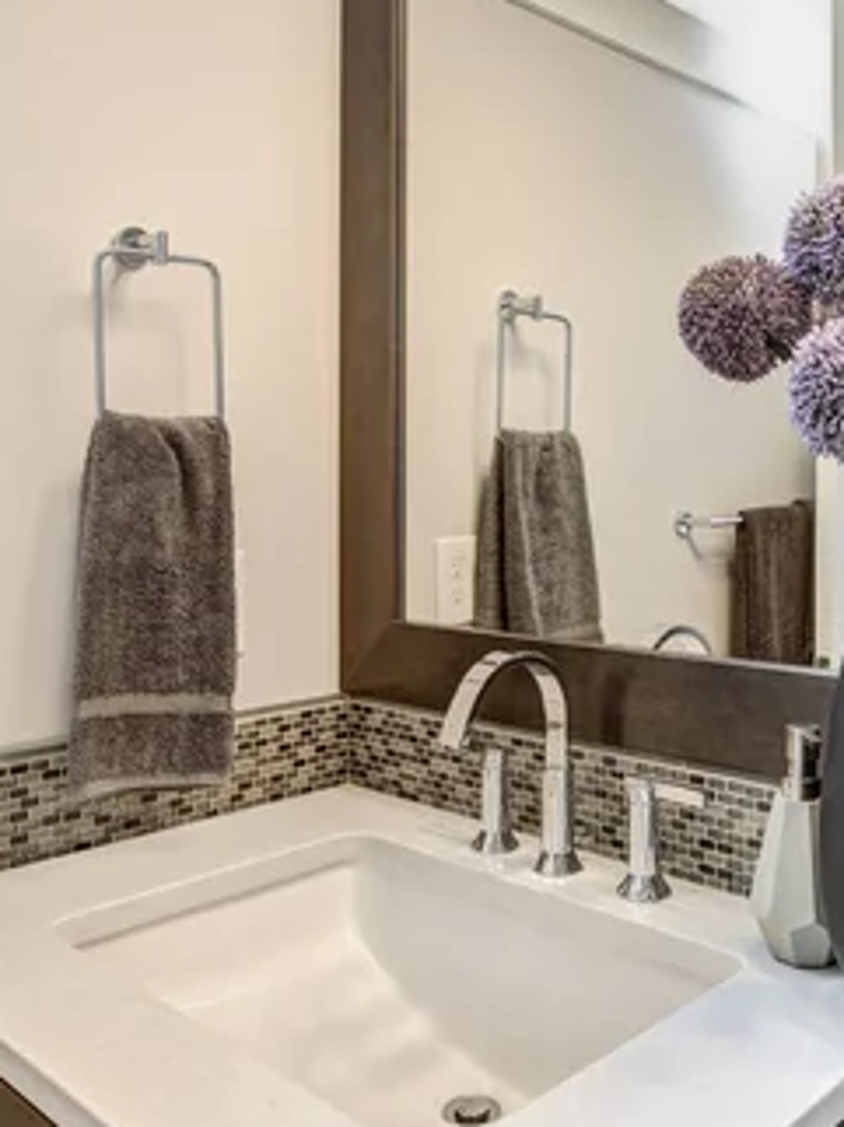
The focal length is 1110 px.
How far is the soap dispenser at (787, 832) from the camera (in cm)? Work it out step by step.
Opposite edges: (788, 725), (804, 969)
True span ≈ 18.6 cm
Span in pixels = √((804 - 788)² + (969 - 725)²) = 245 px
Depth = focal length × true span / span in pixels = 1110 × 18.6 / 245 = 84.3 cm
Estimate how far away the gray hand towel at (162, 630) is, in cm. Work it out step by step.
Opposite edges: (164, 417), (149, 791)
True span ≈ 38.1 cm
Span in pixels = √((164 - 149)² + (791 - 417)²) = 374 px
Depth = focal length × true span / span in pixels = 1110 × 38.1 / 374 = 113.1 cm
